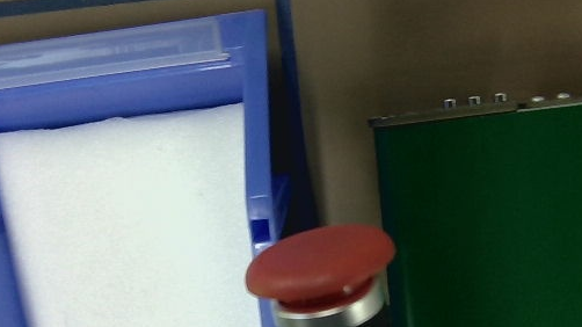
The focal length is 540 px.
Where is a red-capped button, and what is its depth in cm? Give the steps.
Pixel: (325, 264)
Edge pixels: (248, 287), (393, 246)
Size in pixels = sqrt((393 - 248)^2 + (287 - 246)^2) = 151 px
Physical size: about 4.2 cm
Depth = focal length * physical size / size in pixels = 540 * 4.2 / 151 = 15.0 cm
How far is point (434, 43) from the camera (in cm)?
36.3
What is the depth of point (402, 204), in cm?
31.1
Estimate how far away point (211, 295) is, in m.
0.36
